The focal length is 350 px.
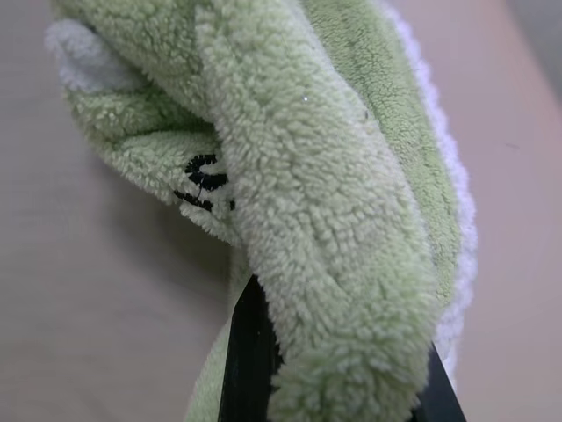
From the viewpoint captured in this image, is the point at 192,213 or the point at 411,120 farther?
the point at 411,120

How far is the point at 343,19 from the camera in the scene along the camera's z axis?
0.103 m

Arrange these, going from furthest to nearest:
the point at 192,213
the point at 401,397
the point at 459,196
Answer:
the point at 459,196 → the point at 192,213 → the point at 401,397

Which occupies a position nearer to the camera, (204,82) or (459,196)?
(204,82)

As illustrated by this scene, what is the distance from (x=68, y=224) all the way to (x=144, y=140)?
34 millimetres

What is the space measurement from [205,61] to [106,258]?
0.064 m

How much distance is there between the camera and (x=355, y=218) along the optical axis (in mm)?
57

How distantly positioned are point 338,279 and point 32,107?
102 mm

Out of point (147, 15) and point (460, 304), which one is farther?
point (460, 304)

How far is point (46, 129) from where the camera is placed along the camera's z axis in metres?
0.100

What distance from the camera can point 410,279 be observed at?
5.7 centimetres

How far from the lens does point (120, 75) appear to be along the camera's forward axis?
72 millimetres

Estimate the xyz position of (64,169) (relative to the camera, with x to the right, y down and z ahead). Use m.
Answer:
(-0.061, -0.012, 0.098)

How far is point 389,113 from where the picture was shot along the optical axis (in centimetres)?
10.2

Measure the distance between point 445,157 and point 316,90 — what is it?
0.210ft

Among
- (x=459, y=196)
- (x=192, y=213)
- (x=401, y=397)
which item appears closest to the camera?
(x=401, y=397)

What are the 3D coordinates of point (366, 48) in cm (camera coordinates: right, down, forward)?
(2.8, -5.0, 10.6)

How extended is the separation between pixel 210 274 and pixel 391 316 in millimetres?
67

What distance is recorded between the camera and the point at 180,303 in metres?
0.103

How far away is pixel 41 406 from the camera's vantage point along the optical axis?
0.257 feet

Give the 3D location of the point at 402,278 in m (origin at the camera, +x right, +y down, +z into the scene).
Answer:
(0.021, 0.011, 0.057)

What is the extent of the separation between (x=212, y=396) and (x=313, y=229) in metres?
0.036

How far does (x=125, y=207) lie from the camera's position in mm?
103
